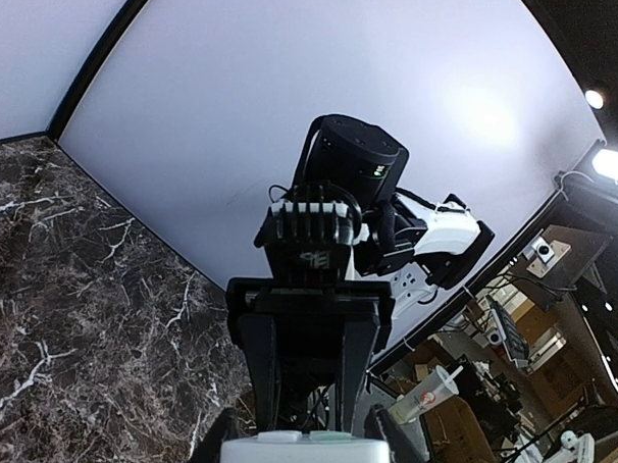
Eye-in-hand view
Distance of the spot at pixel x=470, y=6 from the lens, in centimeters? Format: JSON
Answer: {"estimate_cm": 59.1}
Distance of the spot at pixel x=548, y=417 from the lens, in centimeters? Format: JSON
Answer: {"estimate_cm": 389.8}
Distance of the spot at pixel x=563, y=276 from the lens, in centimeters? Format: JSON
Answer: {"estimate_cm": 64.1}
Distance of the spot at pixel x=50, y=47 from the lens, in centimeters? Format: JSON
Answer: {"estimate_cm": 46.6}
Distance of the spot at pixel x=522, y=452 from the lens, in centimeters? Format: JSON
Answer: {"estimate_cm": 250.2}
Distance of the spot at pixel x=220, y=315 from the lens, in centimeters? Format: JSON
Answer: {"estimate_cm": 65.5}
